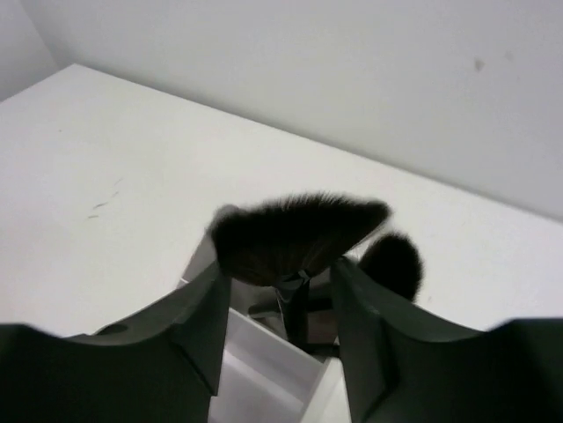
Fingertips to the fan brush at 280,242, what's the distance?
15 millimetres.

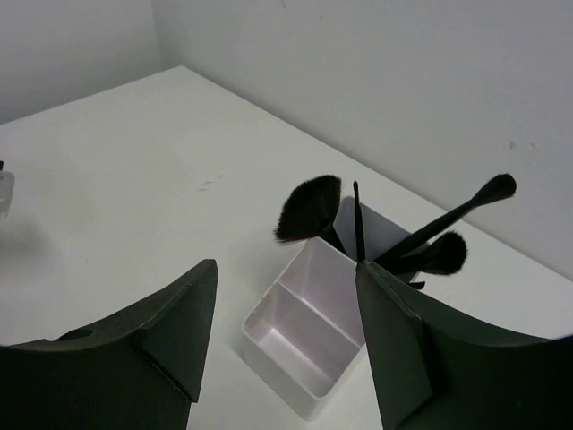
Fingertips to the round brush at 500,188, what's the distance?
195 millimetres.

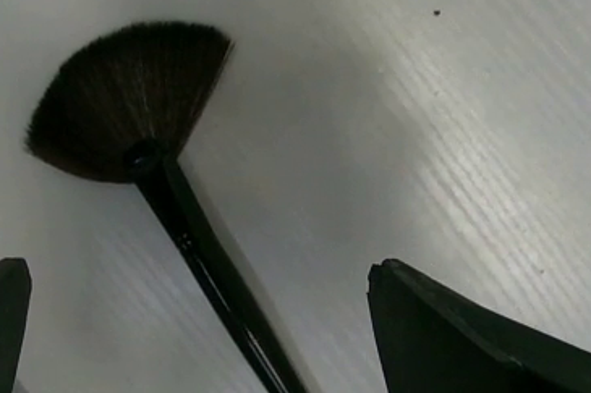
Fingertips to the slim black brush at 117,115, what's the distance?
90 millimetres.

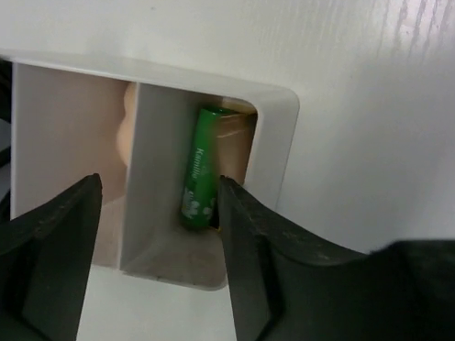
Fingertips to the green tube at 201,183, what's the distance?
50 millimetres.

